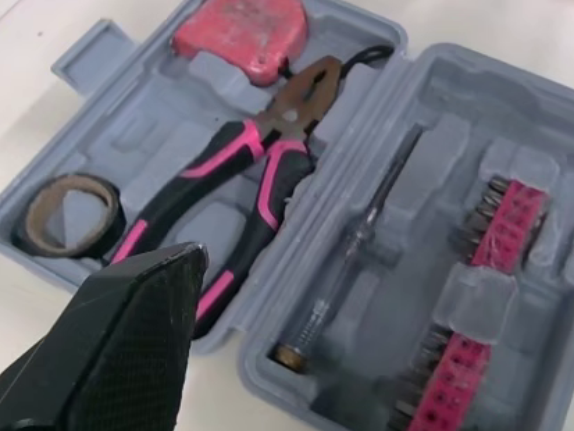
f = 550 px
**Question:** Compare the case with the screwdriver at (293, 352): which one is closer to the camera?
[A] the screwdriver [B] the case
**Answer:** A

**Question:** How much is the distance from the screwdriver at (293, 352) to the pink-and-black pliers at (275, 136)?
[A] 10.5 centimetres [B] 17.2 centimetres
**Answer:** A

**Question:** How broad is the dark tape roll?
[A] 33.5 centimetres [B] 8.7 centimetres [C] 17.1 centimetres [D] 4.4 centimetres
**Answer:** D

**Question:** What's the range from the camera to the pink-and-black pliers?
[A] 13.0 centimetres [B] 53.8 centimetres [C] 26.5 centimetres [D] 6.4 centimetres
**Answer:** C

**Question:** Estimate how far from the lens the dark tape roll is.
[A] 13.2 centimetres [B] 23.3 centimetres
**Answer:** B

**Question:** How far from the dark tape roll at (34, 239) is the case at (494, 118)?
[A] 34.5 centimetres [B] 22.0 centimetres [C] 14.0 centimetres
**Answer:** B

